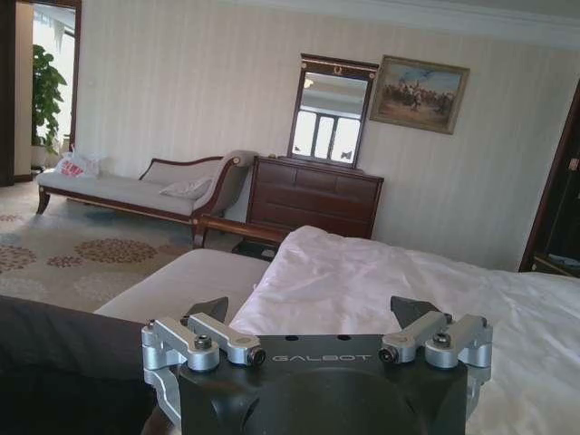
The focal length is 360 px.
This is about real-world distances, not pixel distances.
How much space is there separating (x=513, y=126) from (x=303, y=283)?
319.5 cm

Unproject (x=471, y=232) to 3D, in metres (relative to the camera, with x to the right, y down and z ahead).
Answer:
(1.760, 0.101, 3.473)

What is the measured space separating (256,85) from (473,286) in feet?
9.34

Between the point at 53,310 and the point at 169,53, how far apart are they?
349.6 centimetres

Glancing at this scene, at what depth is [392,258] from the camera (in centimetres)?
144.9

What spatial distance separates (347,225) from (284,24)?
197.5cm

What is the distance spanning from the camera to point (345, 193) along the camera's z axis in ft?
10.14

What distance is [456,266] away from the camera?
1563mm

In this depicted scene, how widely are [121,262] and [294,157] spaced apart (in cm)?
184.3

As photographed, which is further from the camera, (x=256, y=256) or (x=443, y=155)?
(x=443, y=155)

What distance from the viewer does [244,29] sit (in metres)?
3.38

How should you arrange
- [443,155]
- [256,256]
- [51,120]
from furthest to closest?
1. [51,120]
2. [443,155]
3. [256,256]

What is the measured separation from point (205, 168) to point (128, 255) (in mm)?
1245

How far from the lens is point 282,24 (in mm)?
3338

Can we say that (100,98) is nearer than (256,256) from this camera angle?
No

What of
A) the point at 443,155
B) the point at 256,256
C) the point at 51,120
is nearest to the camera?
the point at 256,256

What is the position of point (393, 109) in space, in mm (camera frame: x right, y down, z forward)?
(963, -1065, 3355)

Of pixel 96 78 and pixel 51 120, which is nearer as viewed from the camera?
pixel 96 78

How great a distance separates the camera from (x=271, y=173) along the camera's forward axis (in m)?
3.13

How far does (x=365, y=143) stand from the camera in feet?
11.32

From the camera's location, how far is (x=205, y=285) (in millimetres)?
1311

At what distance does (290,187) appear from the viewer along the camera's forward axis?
123.42 inches

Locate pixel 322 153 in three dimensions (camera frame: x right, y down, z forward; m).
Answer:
(0.298, -0.668, 3.483)
